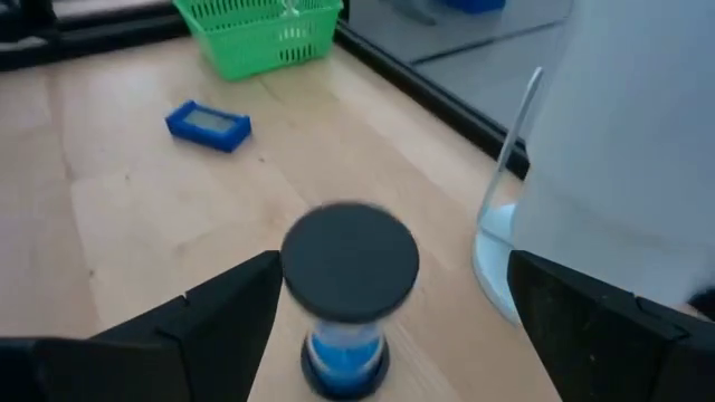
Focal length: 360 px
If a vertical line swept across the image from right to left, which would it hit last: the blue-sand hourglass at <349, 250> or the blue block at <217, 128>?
The blue block
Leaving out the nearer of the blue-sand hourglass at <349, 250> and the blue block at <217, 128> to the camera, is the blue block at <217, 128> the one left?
Yes
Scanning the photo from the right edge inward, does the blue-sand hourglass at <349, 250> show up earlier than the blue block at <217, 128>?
Yes
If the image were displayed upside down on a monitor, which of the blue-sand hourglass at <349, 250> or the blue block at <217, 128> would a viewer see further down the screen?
The blue block
